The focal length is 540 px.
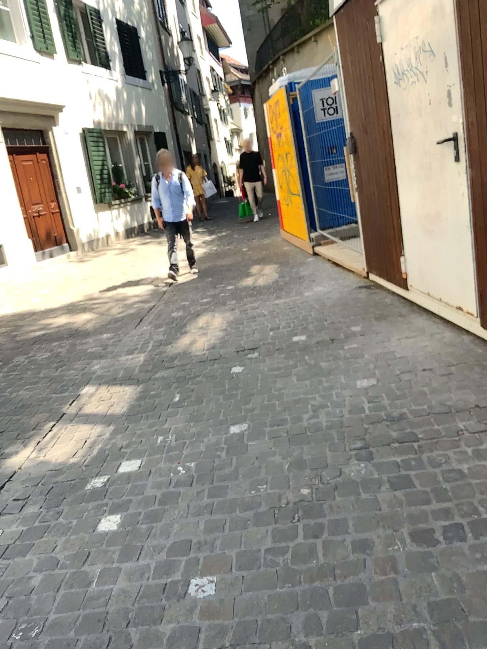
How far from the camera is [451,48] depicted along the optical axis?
9.35ft

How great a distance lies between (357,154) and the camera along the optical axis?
14.7 feet

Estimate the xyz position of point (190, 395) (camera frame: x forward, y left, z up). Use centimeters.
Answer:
(343, 34, -46)

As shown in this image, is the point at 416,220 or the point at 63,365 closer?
the point at 416,220

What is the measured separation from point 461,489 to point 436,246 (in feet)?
6.24

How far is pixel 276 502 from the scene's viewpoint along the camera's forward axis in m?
2.20

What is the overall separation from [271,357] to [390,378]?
3.08 ft

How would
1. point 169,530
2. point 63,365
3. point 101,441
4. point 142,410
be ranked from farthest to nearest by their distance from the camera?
point 63,365
point 142,410
point 101,441
point 169,530

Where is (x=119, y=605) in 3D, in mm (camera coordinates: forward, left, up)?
(1815, 418, -946)

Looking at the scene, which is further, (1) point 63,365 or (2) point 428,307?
(1) point 63,365

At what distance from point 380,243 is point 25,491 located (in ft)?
10.8

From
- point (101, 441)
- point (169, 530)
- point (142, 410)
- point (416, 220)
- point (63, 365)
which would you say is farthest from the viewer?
point (63, 365)

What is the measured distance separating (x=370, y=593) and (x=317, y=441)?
96cm

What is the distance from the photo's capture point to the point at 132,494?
2447mm

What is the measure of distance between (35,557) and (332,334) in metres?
2.51

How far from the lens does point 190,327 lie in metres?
4.91

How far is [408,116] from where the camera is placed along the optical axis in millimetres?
3521

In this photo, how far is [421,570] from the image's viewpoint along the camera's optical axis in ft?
5.65

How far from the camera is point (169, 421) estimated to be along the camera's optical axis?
3.12 metres

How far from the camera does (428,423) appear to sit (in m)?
2.56

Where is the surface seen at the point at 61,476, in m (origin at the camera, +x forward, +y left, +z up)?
(2.72, 0.92, -0.77)

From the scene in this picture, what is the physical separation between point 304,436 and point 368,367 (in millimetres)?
851

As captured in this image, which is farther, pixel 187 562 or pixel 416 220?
pixel 416 220
